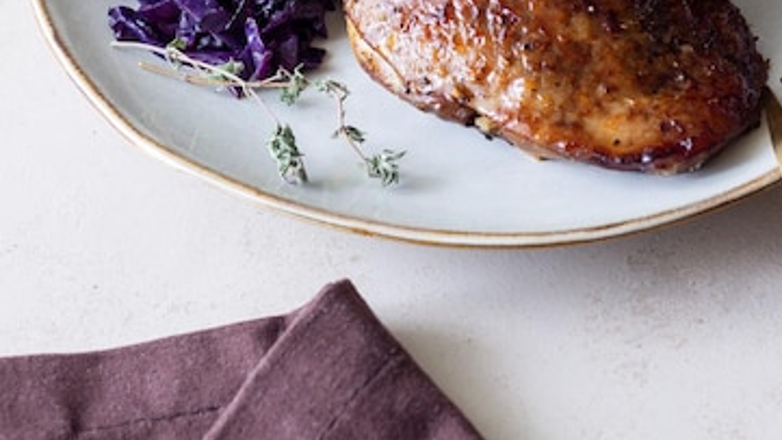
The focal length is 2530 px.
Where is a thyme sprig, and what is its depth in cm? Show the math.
Location: (289, 96)
Edge pixels: (118, 42), (397, 170)
Span in the image = √((397 - 118)² + (170 - 42)²) = 307 px
Physical span ≈ 8.3 cm
Distance from the camera = focal length · physical span / span in the image = 2530 · 8.3 / 307 = 68.4 cm
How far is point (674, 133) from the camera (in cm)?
64.4
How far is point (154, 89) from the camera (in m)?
0.689
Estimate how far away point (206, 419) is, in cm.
62.7
